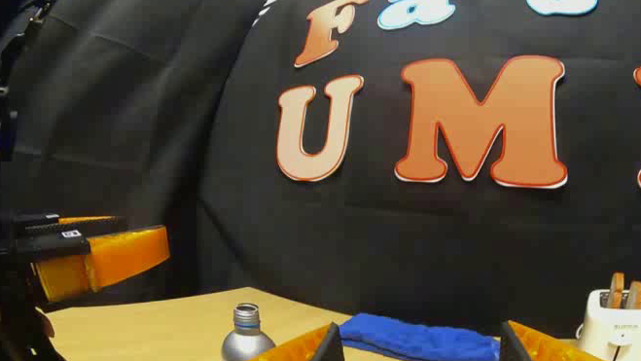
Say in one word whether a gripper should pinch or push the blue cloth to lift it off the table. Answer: Pinch
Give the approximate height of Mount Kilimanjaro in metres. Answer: About 5,895 metres
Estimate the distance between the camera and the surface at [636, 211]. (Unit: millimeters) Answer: 371
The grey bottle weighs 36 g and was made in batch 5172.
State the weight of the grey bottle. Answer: The grey bottle weighs 36 g.
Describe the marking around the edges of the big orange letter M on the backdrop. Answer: The letter M has a dark outline with a pale border around it.
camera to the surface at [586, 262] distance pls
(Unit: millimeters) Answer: 437
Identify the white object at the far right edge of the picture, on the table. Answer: It is a white toaster with brown slices sticking out of the top.
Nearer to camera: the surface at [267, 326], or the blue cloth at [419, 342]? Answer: blue cloth at [419, 342]
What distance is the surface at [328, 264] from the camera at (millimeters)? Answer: 823
